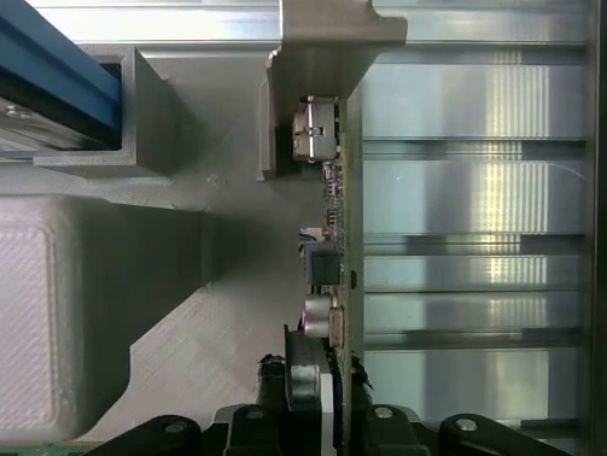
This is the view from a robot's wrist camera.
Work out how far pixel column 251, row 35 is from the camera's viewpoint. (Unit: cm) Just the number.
19.5

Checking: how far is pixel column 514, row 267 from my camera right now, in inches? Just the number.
7.9

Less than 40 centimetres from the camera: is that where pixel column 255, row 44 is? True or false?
true

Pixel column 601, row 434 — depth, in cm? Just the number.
18.9

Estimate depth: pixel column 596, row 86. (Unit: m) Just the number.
0.185

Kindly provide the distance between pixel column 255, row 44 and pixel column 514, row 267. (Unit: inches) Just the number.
5.6

